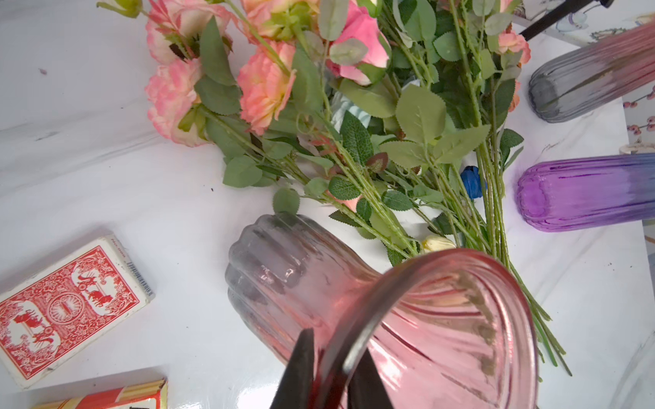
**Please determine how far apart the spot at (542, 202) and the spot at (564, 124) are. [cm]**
22.3

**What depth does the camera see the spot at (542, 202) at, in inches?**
14.9

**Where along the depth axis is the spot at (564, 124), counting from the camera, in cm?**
48.6

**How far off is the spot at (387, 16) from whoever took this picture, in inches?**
10.7

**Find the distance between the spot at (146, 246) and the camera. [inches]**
9.5

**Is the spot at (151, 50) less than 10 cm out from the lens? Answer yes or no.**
No.

